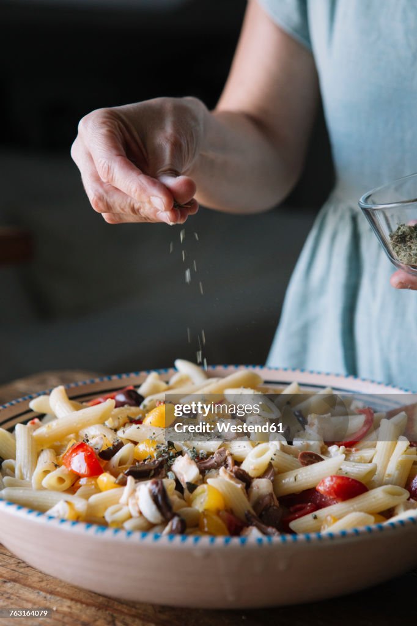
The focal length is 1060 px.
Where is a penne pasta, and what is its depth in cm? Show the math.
Pixel: (353, 505)
Edges: (290, 526), (406, 490)
Apparent size = sqrt((406 - 290)^2 + (526 - 490)^2) = 121 px
Real size: about 5.0 cm
Distance = focal length * real size / apparent size = 1060 * 5.0 / 121 = 43.8 cm
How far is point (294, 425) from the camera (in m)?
0.509
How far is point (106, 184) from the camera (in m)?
0.464
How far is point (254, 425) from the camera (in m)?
0.495
